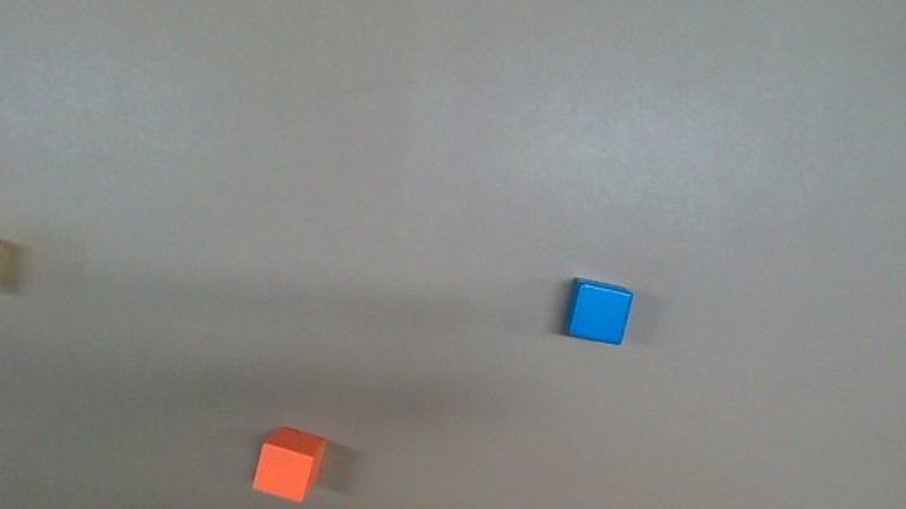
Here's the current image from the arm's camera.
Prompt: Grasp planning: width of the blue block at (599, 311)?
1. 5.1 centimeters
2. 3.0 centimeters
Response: 1

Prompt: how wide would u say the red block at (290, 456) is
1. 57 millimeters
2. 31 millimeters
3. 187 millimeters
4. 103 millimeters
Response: 1

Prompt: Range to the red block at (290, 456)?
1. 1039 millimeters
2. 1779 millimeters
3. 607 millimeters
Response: 3

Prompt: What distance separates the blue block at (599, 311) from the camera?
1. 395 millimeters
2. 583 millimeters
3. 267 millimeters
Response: 2

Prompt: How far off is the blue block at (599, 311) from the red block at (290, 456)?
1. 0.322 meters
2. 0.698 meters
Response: 1

